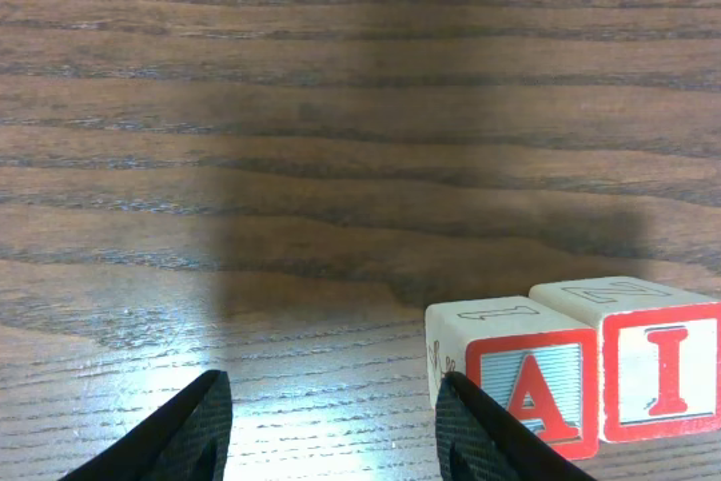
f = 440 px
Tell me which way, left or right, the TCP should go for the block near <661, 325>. right
